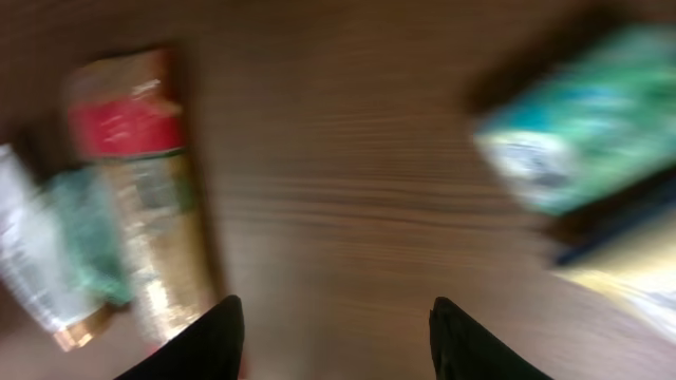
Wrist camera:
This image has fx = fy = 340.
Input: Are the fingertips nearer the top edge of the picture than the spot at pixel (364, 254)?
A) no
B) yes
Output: A) no
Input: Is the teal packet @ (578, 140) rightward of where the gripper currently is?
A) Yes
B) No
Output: A) Yes
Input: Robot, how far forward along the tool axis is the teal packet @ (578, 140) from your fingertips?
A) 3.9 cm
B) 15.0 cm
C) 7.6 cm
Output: C) 7.6 cm
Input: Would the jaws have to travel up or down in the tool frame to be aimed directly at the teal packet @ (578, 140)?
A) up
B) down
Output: A) up
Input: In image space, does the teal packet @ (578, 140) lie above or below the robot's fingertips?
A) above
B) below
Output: A) above
